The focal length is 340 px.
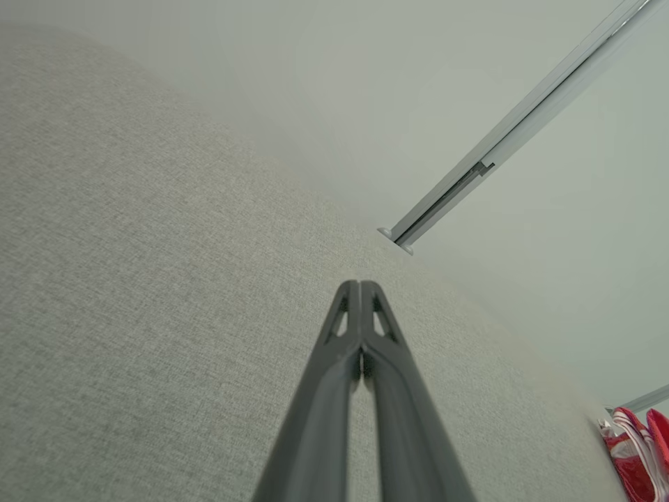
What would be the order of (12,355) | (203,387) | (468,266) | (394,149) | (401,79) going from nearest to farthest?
(12,355) → (203,387) → (401,79) → (394,149) → (468,266)

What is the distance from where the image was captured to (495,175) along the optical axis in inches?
28.37

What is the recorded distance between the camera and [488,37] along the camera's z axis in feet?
1.95

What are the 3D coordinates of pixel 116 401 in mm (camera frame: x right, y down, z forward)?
(-99, 69, 159)

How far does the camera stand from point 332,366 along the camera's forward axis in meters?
0.07

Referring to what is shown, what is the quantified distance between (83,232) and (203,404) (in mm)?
120

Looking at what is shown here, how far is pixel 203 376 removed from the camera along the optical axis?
0.616 feet

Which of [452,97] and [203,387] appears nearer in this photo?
[203,387]

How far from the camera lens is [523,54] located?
0.60 m

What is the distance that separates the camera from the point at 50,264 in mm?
183

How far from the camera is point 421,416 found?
60 millimetres

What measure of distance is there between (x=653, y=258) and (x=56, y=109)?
112.2 centimetres

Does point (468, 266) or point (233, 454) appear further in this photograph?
point (468, 266)

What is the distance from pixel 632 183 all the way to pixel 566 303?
0.35 metres

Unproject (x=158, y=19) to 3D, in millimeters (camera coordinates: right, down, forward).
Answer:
(-320, -424, 656)

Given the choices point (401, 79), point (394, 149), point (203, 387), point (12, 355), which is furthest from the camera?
point (394, 149)

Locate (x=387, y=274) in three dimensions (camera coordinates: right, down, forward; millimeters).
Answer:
(61, 27, 385)

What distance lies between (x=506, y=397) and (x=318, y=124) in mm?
603

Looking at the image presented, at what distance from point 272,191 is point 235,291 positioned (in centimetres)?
15.5

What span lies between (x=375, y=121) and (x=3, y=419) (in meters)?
0.69

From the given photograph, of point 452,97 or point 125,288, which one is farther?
point 452,97

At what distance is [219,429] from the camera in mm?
175

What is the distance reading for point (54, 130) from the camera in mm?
246
